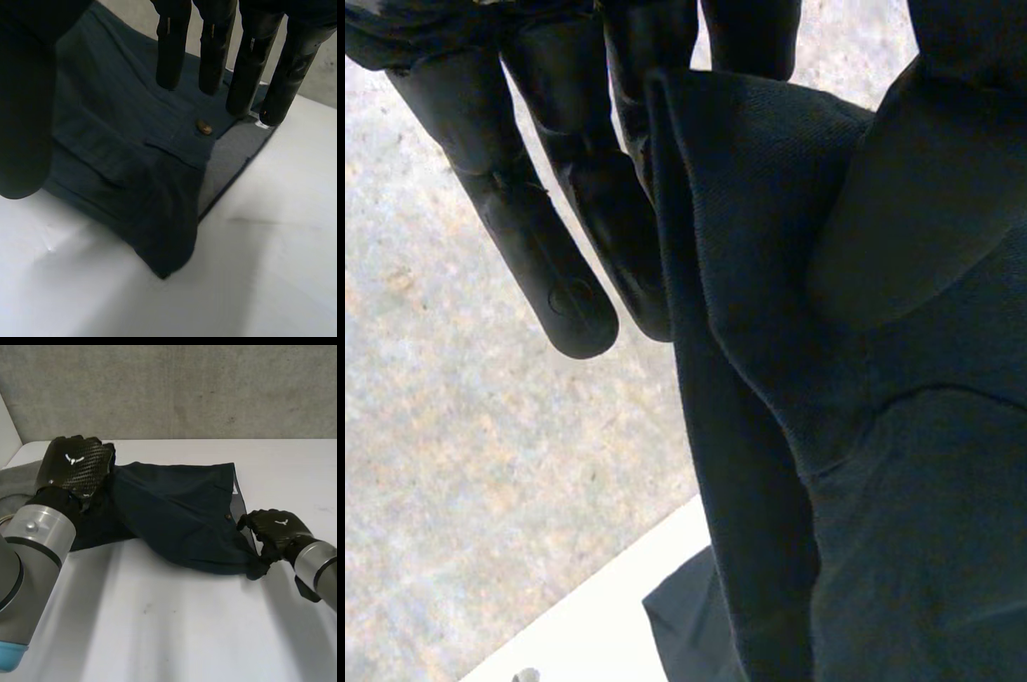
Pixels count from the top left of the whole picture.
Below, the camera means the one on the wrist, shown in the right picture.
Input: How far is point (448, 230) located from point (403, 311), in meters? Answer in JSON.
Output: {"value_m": 0.103}
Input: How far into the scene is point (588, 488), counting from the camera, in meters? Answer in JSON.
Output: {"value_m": 0.692}
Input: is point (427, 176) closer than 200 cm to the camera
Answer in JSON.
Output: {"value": true}
